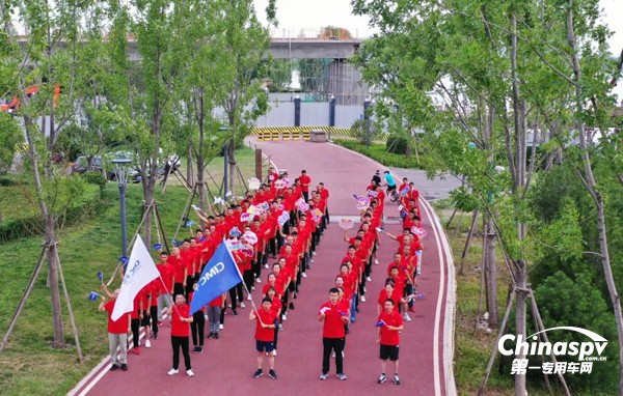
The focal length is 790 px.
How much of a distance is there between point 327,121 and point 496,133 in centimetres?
4334

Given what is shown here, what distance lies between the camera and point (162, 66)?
19.4 m

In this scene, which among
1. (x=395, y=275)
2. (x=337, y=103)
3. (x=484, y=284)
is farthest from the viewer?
(x=337, y=103)

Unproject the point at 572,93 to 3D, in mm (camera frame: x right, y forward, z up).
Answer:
(4363, 13250, 1744)

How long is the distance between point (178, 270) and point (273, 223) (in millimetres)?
4739

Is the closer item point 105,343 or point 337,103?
point 105,343

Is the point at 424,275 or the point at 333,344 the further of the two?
the point at 424,275

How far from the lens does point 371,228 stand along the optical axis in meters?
19.5

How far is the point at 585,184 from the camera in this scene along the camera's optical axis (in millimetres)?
11102

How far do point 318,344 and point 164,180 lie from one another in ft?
50.8

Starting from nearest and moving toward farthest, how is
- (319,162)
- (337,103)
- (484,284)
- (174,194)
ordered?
(484,284), (174,194), (319,162), (337,103)

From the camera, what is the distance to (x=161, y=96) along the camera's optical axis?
19234 mm

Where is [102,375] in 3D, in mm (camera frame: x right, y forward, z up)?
(-3644, 13812, -3102)

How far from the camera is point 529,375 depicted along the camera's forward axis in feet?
50.6

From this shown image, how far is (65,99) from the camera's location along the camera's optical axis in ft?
52.1

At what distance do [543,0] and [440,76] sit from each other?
558cm

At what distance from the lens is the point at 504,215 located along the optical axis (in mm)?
11898

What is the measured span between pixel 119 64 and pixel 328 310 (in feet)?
30.4

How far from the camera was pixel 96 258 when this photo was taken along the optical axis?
21.1 m

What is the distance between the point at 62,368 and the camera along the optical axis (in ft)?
46.6

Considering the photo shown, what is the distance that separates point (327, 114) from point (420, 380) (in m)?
47.8

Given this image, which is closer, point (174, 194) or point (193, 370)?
point (193, 370)

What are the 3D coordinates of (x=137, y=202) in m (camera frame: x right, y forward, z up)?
(-5.91, 26.95, -0.16)
